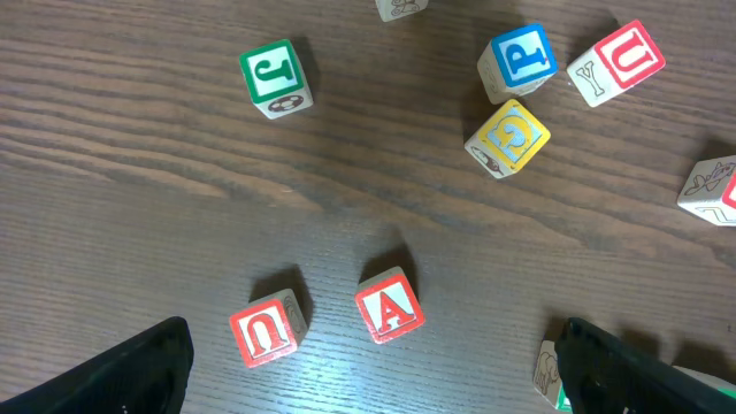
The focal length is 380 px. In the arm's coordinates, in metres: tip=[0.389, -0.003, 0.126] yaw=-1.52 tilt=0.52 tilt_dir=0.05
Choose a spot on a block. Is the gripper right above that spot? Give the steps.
Block: at (625, 58)
Where the gripper would land: (368, 282)
Error right in the image ≈ 0.139 m
Error up in the image ≈ 0.123 m
Image right, in the arm's axes = (cos(yaw), sin(yaw)) = (cos(-1.52), sin(-1.52)) = (0.051, -0.999)
Image up, in the arm's axes = (-sin(yaw), cos(yaw)) = (0.999, 0.051)
Move = error right × image right + error up × image up = 0.139 × (0.051, -0.999) + 0.123 × (0.999, 0.051) = (0.130, -0.133) m
New position = tip + move = (0.389, -0.003) + (0.130, -0.133) = (0.519, -0.136) m
Length of the move = √(0.130² + (-0.133)²) = 0.186 m
Lined up (within 0.02 m)? 0.186 ≥ 0.02, so no
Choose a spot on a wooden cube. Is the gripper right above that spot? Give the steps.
Wooden cube: at (510, 138)
Where the gripper would land: (368, 282)
Error right in the image ≈ 0.076 m
Error up in the image ≈ 0.078 m
Image right, in the arm's axes = (cos(yaw), sin(yaw)) = (cos(-1.52), sin(-1.52)) = (0.051, -0.999)
Image up, in the arm's axes = (-sin(yaw), cos(yaw)) = (0.999, 0.051)
Move = error right × image right + error up × image up = 0.076 × (0.051, -0.999) + 0.078 × (0.999, 0.051) = (0.082, -0.072) m
New position = tip + move = (0.389, -0.003) + (0.082, -0.072) = (0.471, -0.075) m
Length of the move = √(0.082² + (-0.072)²) = 0.109 m
Lined up (within 0.02 m)? 0.109 ≥ 0.02, so no
